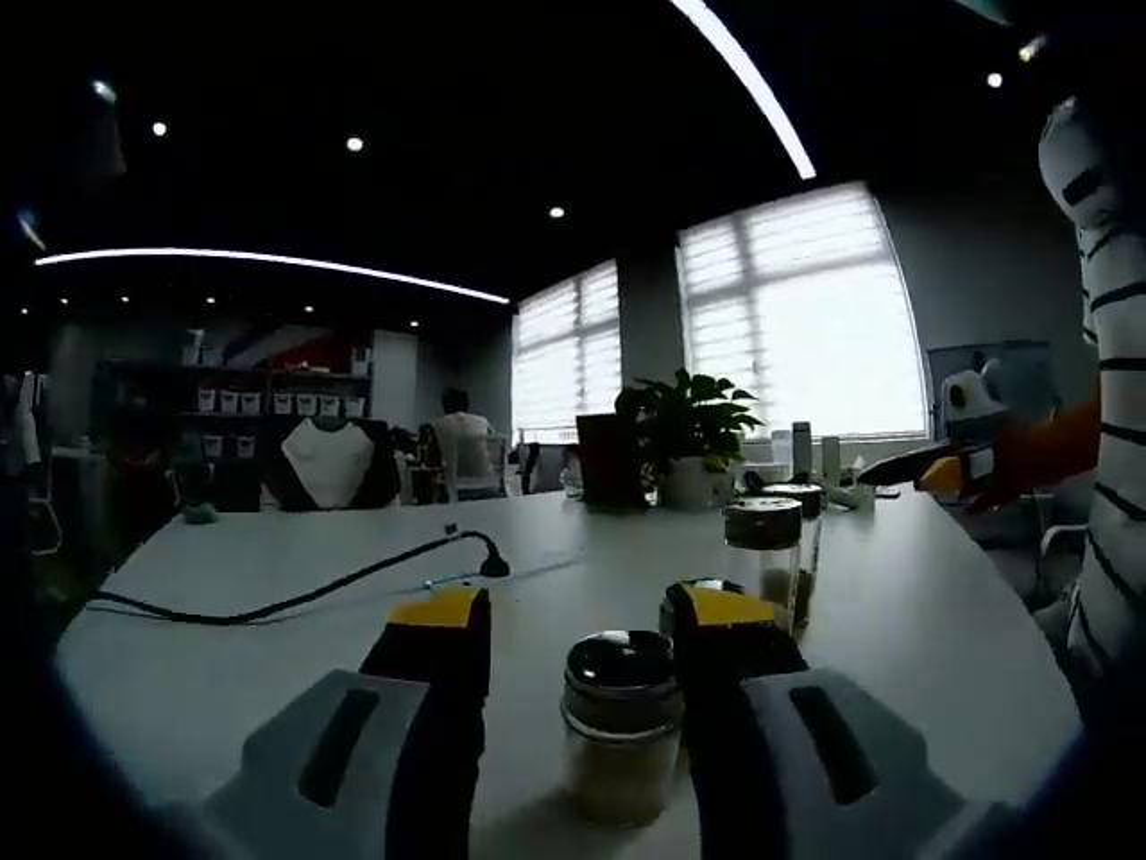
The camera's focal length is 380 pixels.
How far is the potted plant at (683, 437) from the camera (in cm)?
100.4
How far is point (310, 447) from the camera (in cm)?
92.5
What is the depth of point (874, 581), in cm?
30.3
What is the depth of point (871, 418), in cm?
184.5
